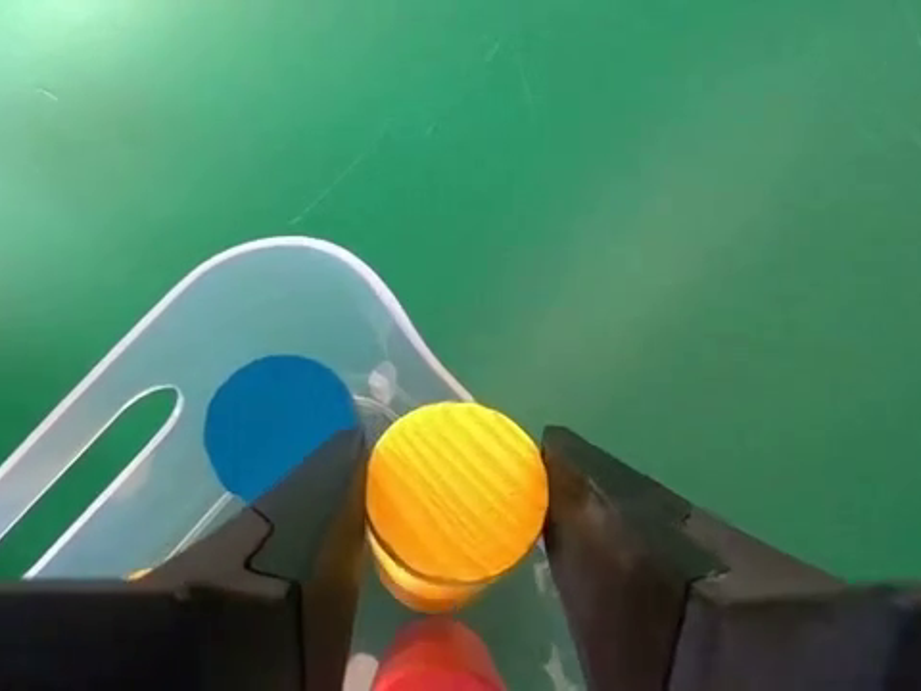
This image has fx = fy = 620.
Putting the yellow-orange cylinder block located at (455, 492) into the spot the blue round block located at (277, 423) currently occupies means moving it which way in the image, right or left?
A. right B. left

B

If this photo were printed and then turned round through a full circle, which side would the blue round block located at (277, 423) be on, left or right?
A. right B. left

B

